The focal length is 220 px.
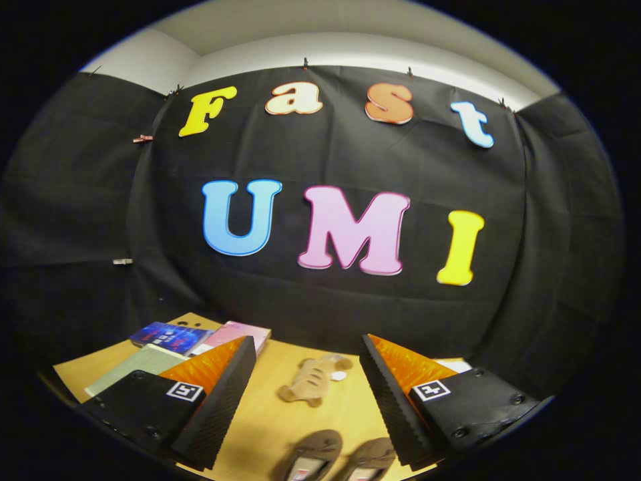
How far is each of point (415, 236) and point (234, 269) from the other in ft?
2.27

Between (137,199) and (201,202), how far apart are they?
0.48m

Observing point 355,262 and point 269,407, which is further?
point 355,262

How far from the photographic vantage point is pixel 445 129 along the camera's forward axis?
65.6 cm

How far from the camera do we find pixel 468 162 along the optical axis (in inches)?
25.61

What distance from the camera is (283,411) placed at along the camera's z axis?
0.36 metres

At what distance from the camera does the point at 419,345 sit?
70.6 cm

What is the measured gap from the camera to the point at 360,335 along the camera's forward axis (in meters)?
0.74

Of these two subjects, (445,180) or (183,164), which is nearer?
(445,180)

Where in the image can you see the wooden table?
(274, 414)

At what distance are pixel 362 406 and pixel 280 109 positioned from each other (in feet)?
3.95

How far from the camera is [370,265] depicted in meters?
0.73

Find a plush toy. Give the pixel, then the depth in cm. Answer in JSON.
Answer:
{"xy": [312, 379], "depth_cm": 44.1}

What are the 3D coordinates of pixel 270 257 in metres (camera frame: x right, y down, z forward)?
(-0.185, 0.071, 0.786)

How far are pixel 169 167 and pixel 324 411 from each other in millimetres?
1283

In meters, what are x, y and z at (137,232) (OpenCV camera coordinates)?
(-0.968, -0.061, 0.861)

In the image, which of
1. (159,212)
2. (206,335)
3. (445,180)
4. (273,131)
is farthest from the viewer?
(159,212)

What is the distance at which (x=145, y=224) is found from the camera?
875 millimetres

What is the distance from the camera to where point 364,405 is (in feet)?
1.27
